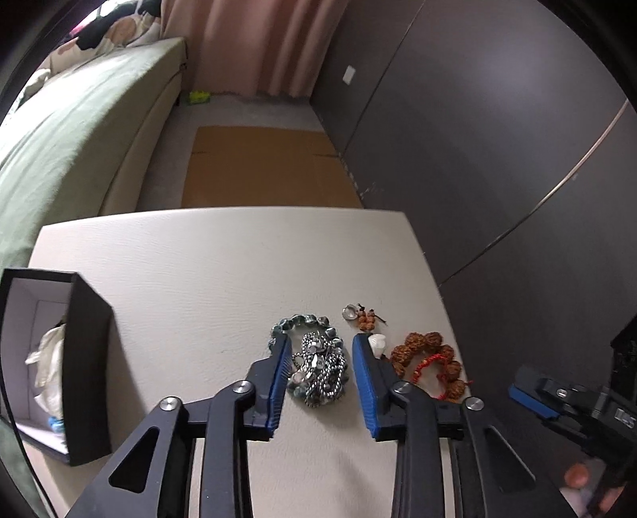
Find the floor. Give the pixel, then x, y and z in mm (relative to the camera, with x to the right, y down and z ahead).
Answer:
(245, 114), at (-398, -864, 1054)

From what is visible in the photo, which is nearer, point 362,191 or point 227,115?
point 362,191

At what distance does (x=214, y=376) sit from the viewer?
147 millimetres

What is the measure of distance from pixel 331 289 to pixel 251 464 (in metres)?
0.150

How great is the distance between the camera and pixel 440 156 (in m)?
0.558

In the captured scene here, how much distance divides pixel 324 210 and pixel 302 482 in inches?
9.55

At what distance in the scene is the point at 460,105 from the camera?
0.448 m

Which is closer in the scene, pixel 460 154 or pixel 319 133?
pixel 460 154

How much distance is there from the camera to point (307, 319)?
18.0 centimetres

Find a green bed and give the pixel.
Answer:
(72, 131)

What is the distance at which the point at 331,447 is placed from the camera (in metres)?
0.146

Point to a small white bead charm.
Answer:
(377, 344)

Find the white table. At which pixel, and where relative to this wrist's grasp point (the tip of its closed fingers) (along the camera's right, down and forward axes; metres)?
(199, 279), offset (-0.094, -0.033, 0.045)

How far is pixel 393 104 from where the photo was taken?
67.0 centimetres

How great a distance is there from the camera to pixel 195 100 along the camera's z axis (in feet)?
3.258

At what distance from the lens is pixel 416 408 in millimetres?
66

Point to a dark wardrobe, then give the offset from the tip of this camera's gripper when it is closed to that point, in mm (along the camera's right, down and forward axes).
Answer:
(498, 139), offset (407, -349, 254)

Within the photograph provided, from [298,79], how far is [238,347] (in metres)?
1.518

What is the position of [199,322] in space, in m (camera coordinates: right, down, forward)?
(-0.088, 0.033, 0.161)

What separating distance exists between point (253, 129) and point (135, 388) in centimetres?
120.0

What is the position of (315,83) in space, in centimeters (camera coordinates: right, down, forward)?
(-2.9, -119.3, 116.3)

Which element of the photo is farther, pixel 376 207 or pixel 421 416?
pixel 376 207
